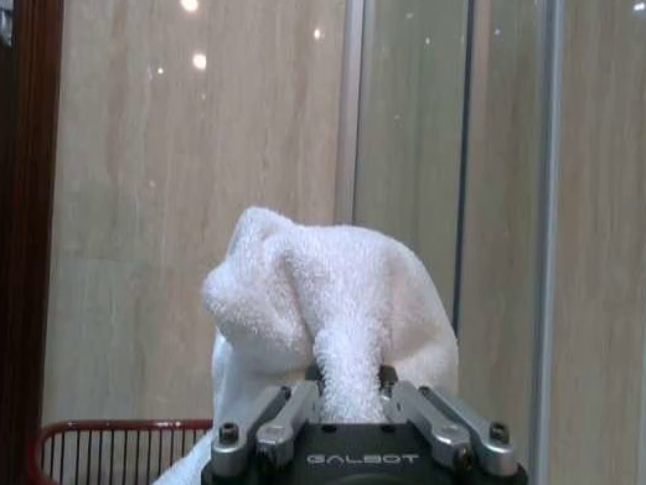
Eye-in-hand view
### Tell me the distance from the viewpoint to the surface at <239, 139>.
About 71.9 centimetres.

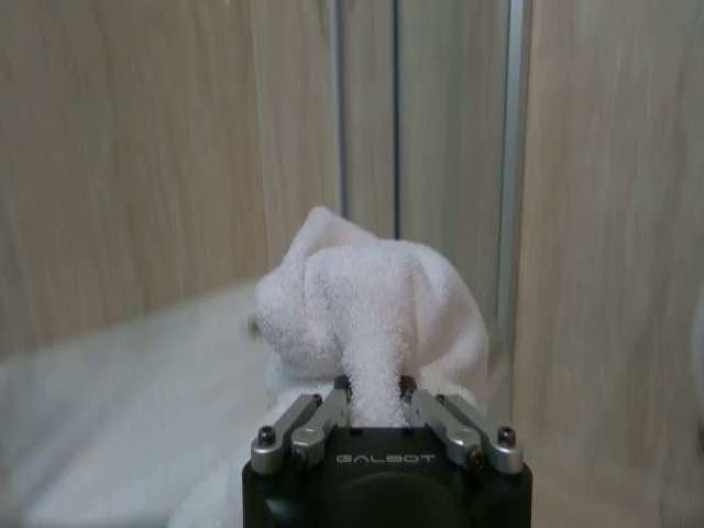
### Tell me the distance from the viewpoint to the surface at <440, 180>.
About 83.0 centimetres.

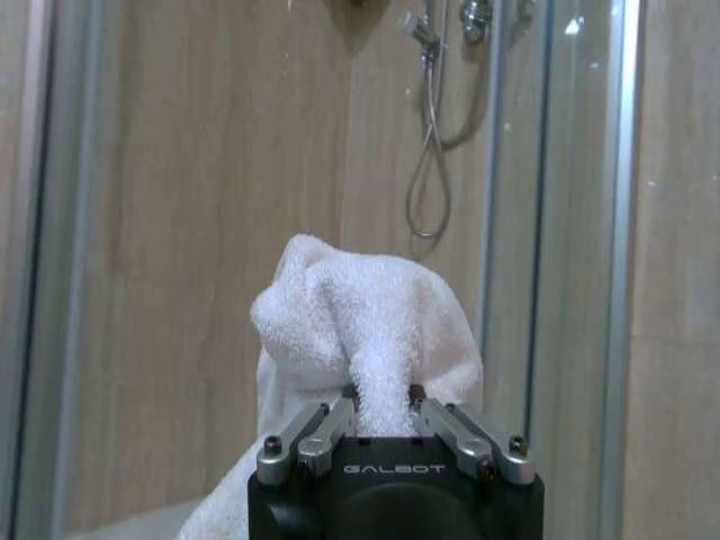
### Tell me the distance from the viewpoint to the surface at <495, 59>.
About 95.9 centimetres.

